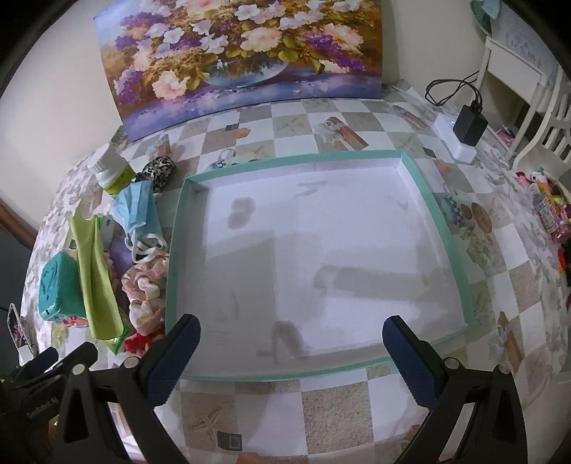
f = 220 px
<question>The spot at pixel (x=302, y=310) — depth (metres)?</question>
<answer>0.199 metres</answer>
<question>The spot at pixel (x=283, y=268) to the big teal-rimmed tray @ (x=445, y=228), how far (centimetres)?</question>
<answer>18.4 centimetres</answer>
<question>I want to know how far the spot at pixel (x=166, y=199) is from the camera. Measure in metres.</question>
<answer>0.281 metres</answer>
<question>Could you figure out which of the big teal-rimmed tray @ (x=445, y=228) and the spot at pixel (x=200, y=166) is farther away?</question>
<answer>the spot at pixel (x=200, y=166)</answer>
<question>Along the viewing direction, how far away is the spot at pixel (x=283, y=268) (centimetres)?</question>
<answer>21.8 centimetres</answer>
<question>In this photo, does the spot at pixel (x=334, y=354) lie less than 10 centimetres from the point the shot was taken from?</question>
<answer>nope</answer>
